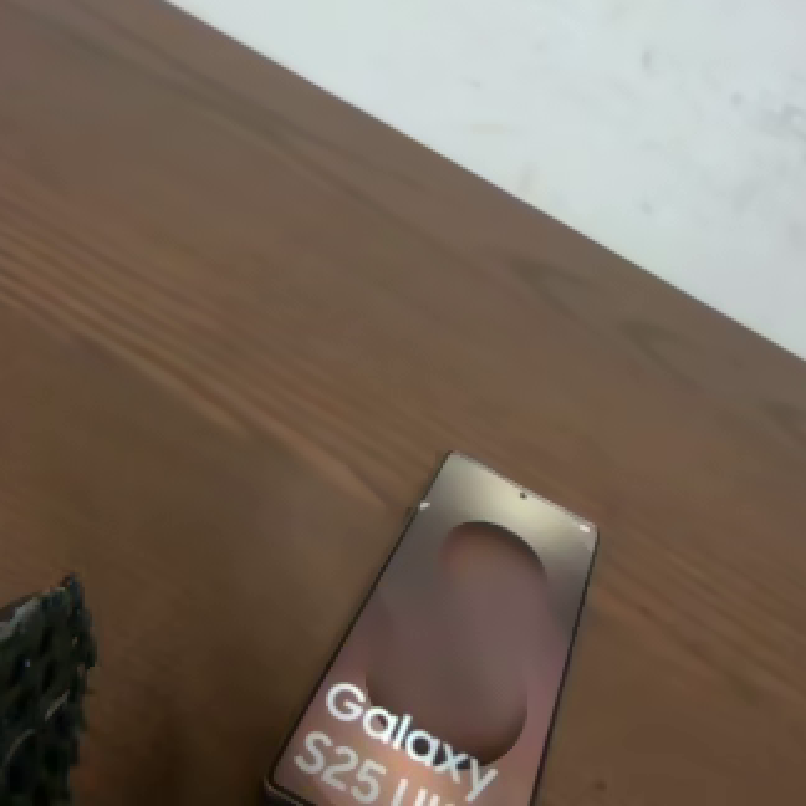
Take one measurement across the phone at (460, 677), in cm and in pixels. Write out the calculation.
Real size ≈ 7.5 cm
Opposite edges: (353, 620), (550, 725)
Size in the image = sqrt((550 - 353)^2 + (725 - 620)^2) = 223 px
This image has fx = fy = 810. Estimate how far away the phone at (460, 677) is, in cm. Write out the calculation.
Distance = focal length * real size / size in the image = 810 * 7.5 / 223 = 27.2 cm
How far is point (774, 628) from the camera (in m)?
0.374
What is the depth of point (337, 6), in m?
0.566
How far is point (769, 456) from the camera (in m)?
0.492
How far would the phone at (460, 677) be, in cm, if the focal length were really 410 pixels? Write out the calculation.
Distance = focal length * real size / size in the image = 410 * 7.5 / 223 = 13.8 cm
